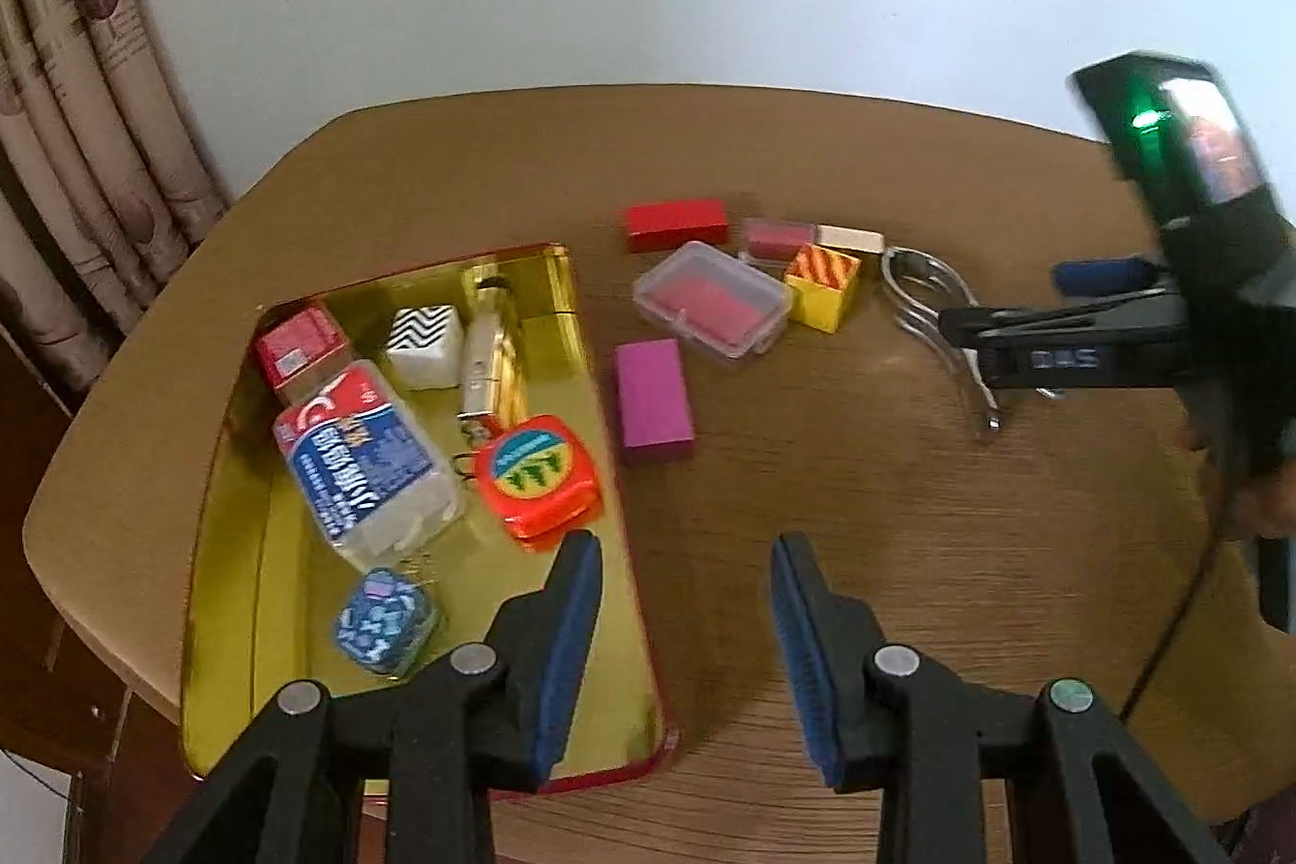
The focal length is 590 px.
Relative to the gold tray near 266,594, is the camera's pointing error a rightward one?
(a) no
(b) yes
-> b
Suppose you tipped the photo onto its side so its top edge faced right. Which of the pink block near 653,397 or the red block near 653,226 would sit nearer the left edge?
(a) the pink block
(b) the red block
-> a
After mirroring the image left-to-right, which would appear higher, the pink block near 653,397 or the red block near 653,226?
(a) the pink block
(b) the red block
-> b
